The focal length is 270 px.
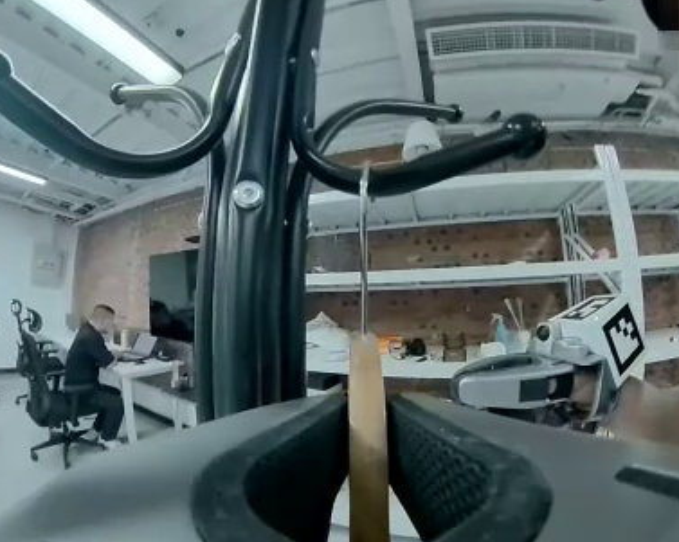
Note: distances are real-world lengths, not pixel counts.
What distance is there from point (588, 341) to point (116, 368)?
2.758 metres

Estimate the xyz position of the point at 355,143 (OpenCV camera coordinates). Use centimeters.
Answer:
(12.8, -107.8, 215.2)

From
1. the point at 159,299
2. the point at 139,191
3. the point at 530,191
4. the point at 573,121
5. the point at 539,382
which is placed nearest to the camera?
the point at 539,382

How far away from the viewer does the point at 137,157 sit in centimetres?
9.8

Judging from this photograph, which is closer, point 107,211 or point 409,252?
point 409,252

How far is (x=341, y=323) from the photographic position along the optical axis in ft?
6.447

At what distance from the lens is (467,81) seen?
4.321ft

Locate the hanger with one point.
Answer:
(366,501)

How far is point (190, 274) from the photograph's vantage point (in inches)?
77.39

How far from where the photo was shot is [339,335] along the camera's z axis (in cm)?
156.6

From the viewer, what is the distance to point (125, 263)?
10.071 ft

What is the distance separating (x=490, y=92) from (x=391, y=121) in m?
0.837

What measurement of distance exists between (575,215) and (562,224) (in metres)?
0.101

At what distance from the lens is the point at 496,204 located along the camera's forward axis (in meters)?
1.436

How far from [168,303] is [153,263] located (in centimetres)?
39.2

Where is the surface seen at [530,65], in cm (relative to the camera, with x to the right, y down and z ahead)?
(110.0, -120.6, 113.6)

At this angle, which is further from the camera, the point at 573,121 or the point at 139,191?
the point at 139,191

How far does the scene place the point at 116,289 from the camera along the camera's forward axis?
121.96 inches
